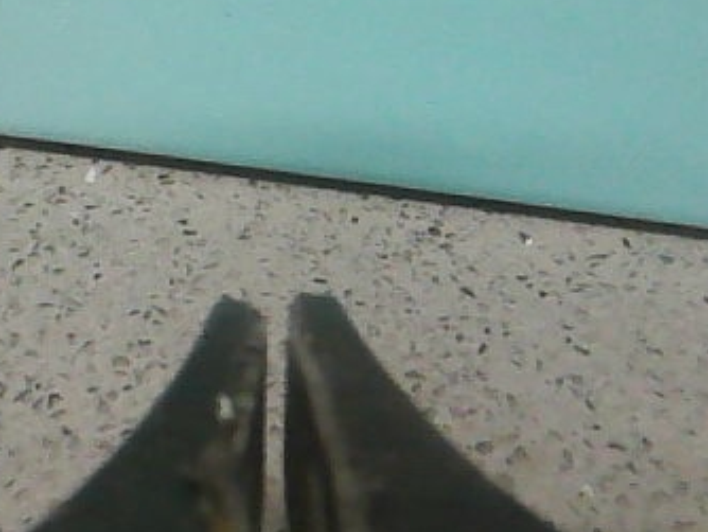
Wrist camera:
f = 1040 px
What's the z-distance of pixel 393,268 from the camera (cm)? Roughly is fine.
That's 20 centimetres.

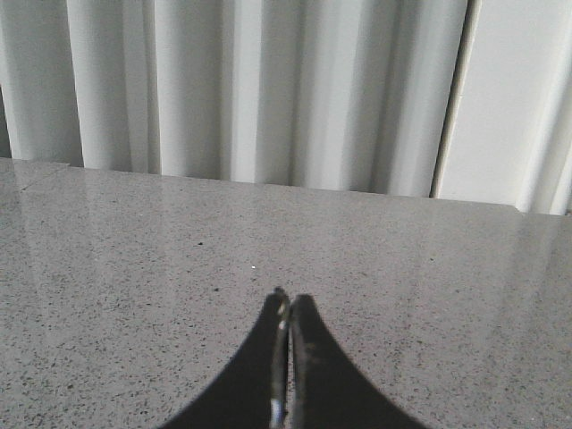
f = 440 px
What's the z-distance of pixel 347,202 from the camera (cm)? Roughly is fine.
That's 63 centimetres.

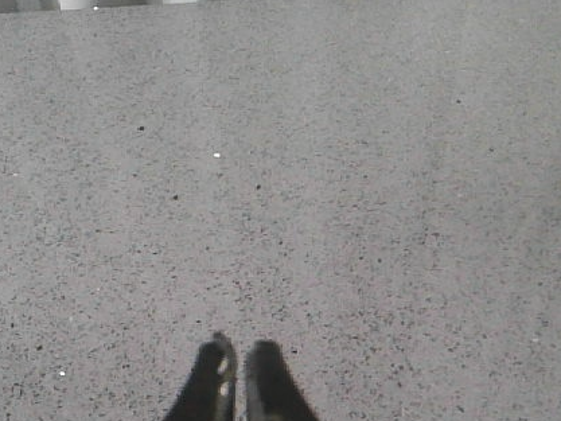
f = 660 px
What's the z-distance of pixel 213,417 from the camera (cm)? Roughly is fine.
That's 9 centimetres.

